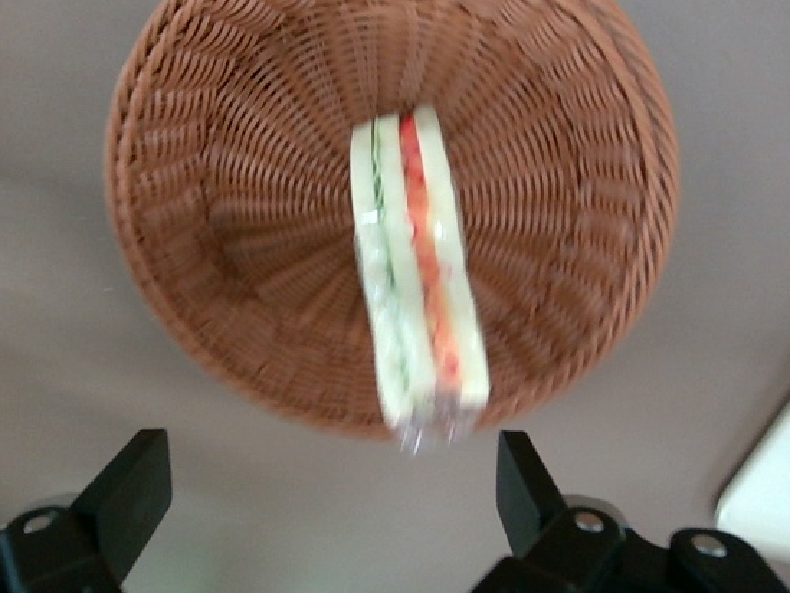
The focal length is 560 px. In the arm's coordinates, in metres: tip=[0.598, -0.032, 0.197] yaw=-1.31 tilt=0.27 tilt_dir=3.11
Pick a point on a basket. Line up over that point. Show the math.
Basket: pixel (205, 95)
Going straight down, the gripper lands at: (370, 272)
Gap right in the picture ~ -0.095 m
Gap up in the picture ~ 0.072 m
Picture right, in the arm's axes = (cos(yaw), sin(yaw)) = (cos(-1.31), sin(-1.31)) = (0.258, -0.966)
Picture up, in the arm's axes = (-sin(yaw), cos(yaw)) = (0.966, 0.258)
Move = gap right * picture right + gap up * picture up = -0.095 * (0.258, -0.966) + 0.072 * (0.966, 0.258) = (0.045, 0.110) m
New position = tip + move = (0.598, -0.032) + (0.045, 0.110) = (0.643, 0.078) m
Length of the move = sqrt(0.045**2 + 0.110**2) = 0.119 m
Lined up before the move (within 0.02 m)? 0.119 >= 0.02, so no
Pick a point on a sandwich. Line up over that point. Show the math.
Sandwich: pixel (418, 287)
Going straight down, the gripper lands at: (370, 272)
Gap right in the picture ~ 0.023 m
Gap up in the picture ~ -0.003 m
Picture right, in the arm's axes = (cos(yaw), sin(yaw)) = (cos(-1.31), sin(-1.31)) = (0.258, -0.966)
Picture up, in the arm's axes = (-sin(yaw), cos(yaw)) = (0.966, 0.258)
Move = gap right * picture right + gap up * picture up = 0.023 * (0.258, -0.966) + (-0.003) * (0.966, 0.258) = (0.003, -0.023) m
New position = tip + move = (0.598, -0.032) + (0.003, -0.023) = (0.601, -0.055) m
Length of the move = sqrt(0.003**2 + (-0.023)**2) = 0.023 m
Lined up before the move (within 0.02 m)? 0.023 >= 0.02, so no
